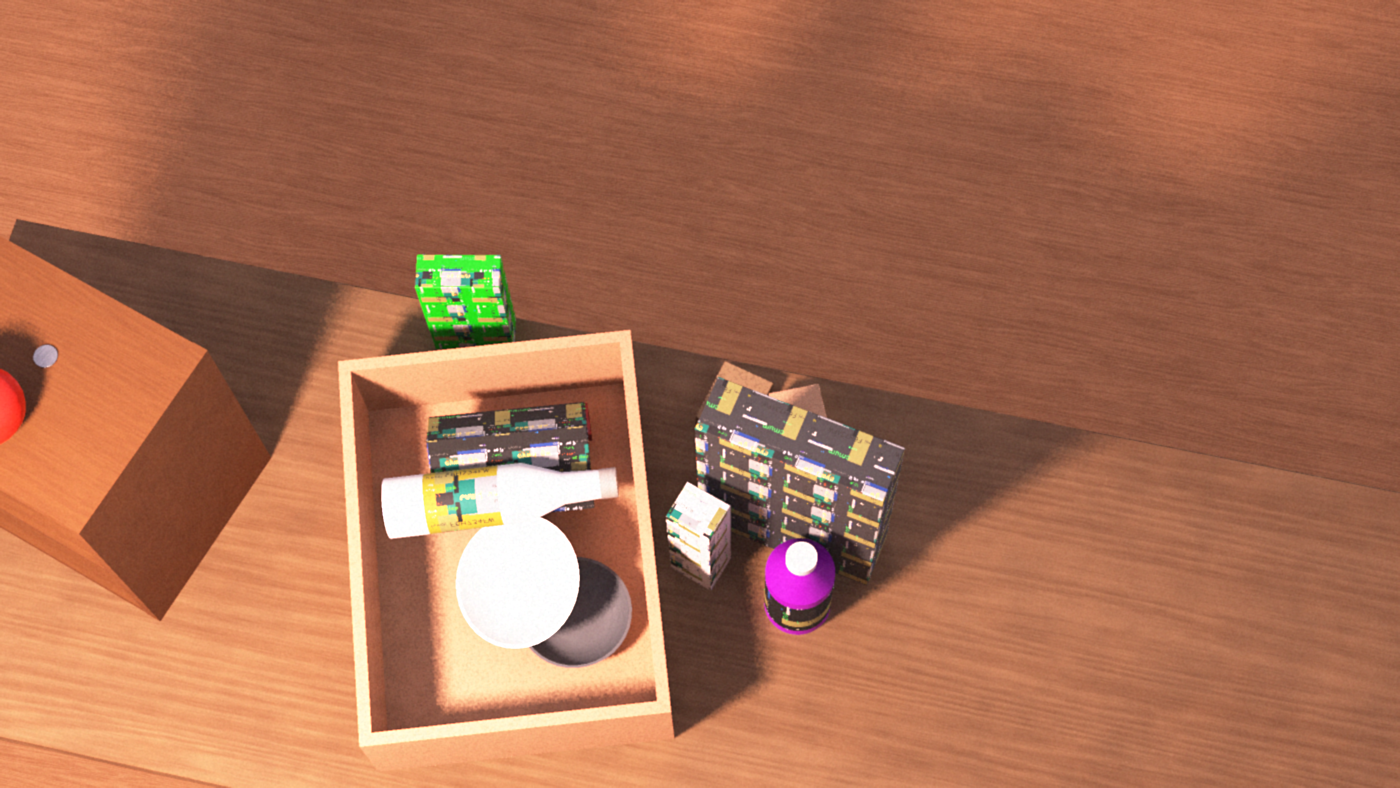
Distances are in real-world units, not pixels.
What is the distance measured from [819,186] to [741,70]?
8.98 inches

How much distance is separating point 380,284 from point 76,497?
50.11 inches

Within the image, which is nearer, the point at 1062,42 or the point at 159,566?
the point at 159,566

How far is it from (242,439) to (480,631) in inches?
12.30

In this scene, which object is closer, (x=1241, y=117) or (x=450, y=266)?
(x=450, y=266)

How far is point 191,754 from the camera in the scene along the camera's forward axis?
225.3cm

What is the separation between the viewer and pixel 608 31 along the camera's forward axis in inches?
134.62

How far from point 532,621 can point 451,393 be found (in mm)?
270

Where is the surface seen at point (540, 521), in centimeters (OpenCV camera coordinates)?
(-16.1, 12.8, 224.1)

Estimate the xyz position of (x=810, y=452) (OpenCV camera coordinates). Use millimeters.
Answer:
(102, 54, 2060)

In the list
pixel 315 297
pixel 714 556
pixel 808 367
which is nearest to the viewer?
pixel 714 556

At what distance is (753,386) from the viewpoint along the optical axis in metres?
2.36

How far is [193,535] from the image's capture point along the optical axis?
7.452 ft

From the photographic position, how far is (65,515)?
2.02 meters

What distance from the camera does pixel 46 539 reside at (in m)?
2.32

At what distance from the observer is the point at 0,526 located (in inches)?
91.88

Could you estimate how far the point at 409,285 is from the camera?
10.737 feet
